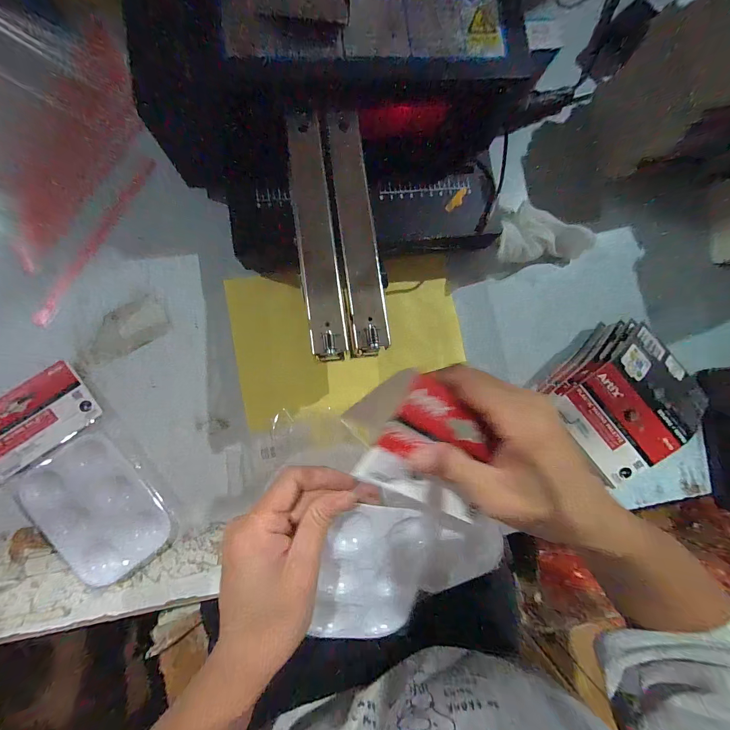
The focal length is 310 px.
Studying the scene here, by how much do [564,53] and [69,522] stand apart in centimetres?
74.7

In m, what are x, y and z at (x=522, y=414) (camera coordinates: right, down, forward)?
(0.081, 0.026, 0.160)

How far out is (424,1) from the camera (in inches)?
9.07

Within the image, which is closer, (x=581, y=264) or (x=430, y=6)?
(x=430, y=6)

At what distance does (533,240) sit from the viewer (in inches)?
13.13

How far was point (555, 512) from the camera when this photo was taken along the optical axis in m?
0.15

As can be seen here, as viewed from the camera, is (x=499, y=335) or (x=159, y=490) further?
(x=499, y=335)

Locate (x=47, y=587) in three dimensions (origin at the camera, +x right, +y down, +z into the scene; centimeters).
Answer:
(-29.0, 20.3, 28.2)

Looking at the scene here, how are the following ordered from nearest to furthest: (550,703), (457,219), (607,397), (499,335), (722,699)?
(722,699)
(550,703)
(607,397)
(457,219)
(499,335)

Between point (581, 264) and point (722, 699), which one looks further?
point (581, 264)

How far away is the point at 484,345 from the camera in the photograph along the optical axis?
1.143 ft

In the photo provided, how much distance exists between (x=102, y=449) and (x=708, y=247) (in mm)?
731

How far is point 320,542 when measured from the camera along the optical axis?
0.614 ft

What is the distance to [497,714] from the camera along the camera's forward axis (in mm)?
201

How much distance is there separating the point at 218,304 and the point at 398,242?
19.5cm

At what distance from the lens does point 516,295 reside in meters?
0.36

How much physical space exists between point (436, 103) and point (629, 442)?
0.35 metres

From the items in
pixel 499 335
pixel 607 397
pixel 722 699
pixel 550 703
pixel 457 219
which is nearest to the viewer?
pixel 722 699

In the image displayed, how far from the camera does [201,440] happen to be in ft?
1.01

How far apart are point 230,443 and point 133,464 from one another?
0.09m

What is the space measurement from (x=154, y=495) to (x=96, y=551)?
6.1 centimetres

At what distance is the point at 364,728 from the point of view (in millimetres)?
224

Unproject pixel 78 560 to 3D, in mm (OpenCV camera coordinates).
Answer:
(-255, 175, 276)
